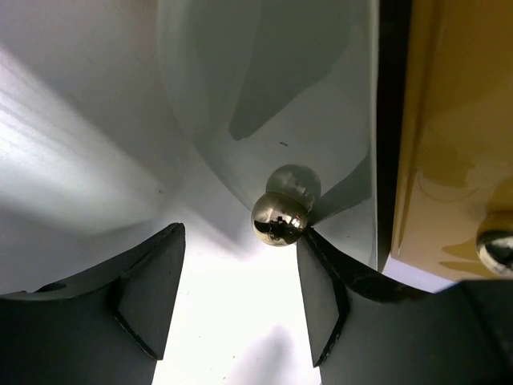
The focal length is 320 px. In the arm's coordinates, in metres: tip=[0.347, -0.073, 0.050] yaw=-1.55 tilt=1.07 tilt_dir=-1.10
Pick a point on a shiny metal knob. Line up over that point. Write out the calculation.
Shiny metal knob: at (279, 218)
Going straight down, the gripper lands at: (177, 208)
Error right in the picture ≈ -0.009 m, after correcting for the viewing angle (in raw pixels, the point is right of the landing spot)
Error up in the picture ≈ 0.020 m, after correcting for the viewing angle (in raw pixels, the point is below the landing spot)
Picture right, in the arm's axes = (cos(yaw), sin(yaw)) = (cos(-1.55), sin(-1.55)) = (0.021, -1.000)
Picture up, in the arm's axes = (-sin(yaw), cos(yaw)) = (1.000, 0.021)
Move = error right * picture right + error up * picture up = -0.009 * (0.021, -1.000) + 0.020 * (1.000, 0.021) = (0.020, 0.009) m
Target = tip + move = (0.347, -0.073) + (0.020, 0.009) = (0.367, -0.064) m
Distance to move = sqrt(0.020^2 + 0.009^2) = 0.022 m
Lined up before the move (within 0.02 m)? 0.022 >= 0.02, so no
